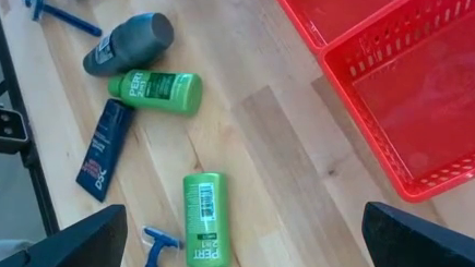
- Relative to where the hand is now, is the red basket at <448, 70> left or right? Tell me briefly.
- To grasp the red basket at <448, 70>, the jaws have to slide right.
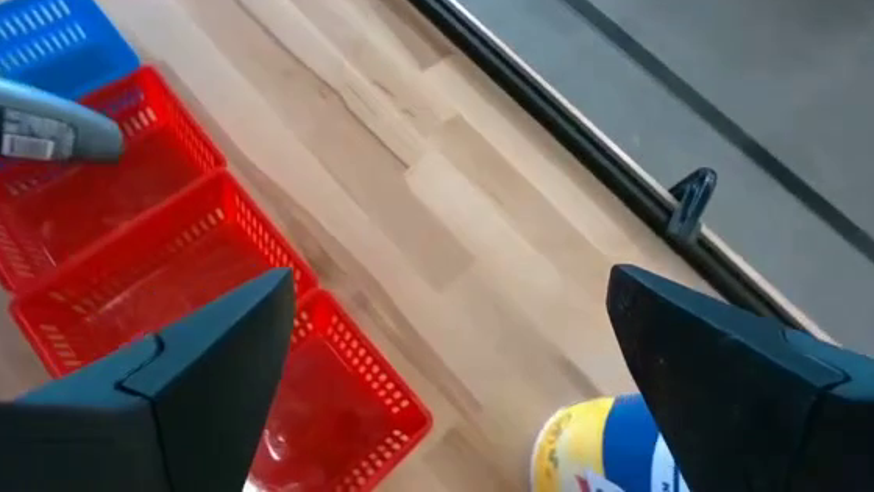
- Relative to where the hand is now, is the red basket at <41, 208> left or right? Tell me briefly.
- To grasp the red basket at <41, 208>, the jaws have to slide left.
